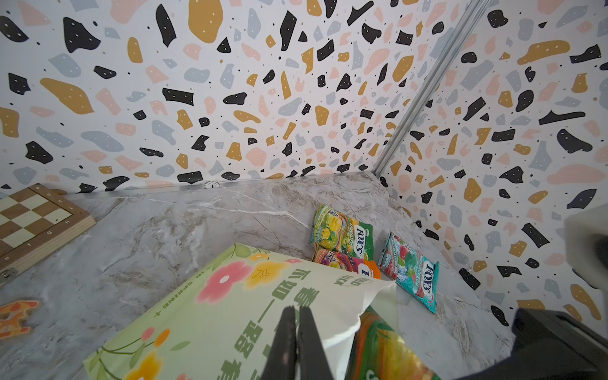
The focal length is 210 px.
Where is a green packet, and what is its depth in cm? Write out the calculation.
Position in the image: (340, 234)
Edge pixels: (313, 222), (373, 245)
Size in pixels = √((373 - 313)² + (245 - 222)²) = 64 px
Real size ≈ 16.6 cm
Depth = focal length × real size / size in pixels = 210 × 16.6 / 64 = 54.5 cm
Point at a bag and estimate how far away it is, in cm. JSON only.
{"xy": [328, 257], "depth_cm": 45.4}
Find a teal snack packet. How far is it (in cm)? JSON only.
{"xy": [404, 264], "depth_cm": 50.7}
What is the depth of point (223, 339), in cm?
16.9
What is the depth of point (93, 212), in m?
0.412
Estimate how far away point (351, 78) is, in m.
0.534
